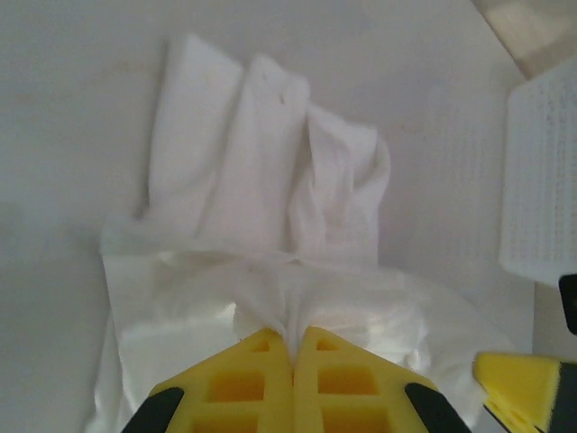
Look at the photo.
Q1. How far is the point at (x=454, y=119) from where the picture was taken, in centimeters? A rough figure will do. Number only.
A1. 42

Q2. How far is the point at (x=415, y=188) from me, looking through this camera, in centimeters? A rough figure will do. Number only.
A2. 36

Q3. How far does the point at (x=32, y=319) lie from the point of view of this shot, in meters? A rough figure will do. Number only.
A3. 0.15

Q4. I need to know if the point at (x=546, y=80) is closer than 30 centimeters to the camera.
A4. no

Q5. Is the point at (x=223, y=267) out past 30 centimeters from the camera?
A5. no

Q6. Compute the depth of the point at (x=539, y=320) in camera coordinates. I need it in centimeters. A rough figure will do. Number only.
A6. 65

